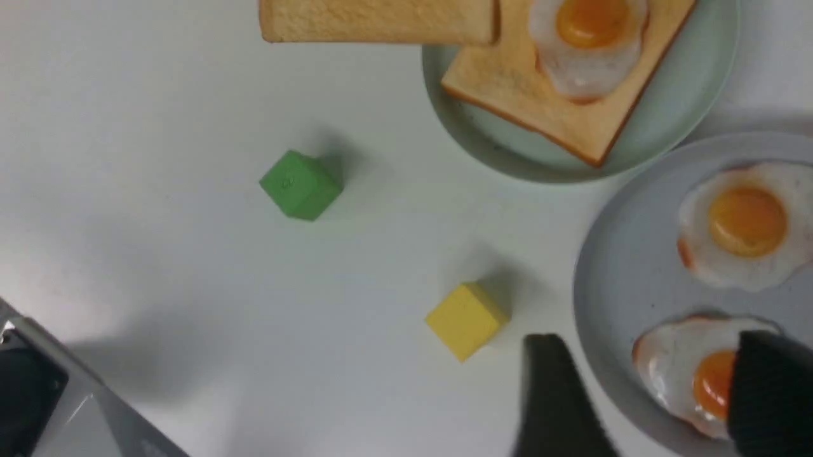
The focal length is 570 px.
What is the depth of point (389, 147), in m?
0.406
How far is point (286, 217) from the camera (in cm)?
42.8
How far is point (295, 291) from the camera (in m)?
0.421
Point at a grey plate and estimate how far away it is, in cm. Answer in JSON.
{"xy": [636, 289], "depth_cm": 34.4}
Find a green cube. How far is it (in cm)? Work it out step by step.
Pixel: (297, 183)
Edge pixels: (276, 162), (324, 210)
Span in pixels = sqrt((324 - 276)**2 + (210 - 162)**2) = 68 px
Actual span ~ 4.7 cm
Distance = focal length * actual span / span in pixels = 570 * 4.7 / 68 = 39.4 cm
